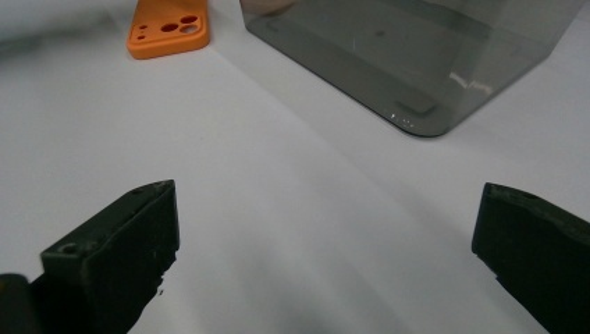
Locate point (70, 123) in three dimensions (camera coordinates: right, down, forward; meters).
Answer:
(-0.172, -0.034, 0.230)

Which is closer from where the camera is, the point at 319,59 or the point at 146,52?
the point at 319,59

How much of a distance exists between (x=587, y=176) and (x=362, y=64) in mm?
158

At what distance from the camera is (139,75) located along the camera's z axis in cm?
26.3

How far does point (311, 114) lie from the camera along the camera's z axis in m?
0.212

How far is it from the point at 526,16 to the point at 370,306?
0.182m

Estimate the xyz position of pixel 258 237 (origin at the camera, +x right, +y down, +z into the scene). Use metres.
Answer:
(-0.019, 0.036, 0.156)

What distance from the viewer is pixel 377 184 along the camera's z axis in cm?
17.1

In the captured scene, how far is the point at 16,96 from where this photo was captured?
261 mm

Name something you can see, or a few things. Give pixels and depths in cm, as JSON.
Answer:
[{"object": "box", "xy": [419, 48], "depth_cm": 25.1}, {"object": "case", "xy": [167, 28], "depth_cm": 28.8}]

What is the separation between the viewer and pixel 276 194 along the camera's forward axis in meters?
0.172

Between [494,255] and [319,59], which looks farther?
[319,59]

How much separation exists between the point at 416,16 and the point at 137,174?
0.919ft

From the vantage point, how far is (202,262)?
0.490ft

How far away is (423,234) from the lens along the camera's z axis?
0.490 ft

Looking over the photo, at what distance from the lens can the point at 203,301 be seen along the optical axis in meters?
0.138

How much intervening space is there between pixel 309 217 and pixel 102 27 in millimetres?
337

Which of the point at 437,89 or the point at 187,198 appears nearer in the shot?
the point at 187,198
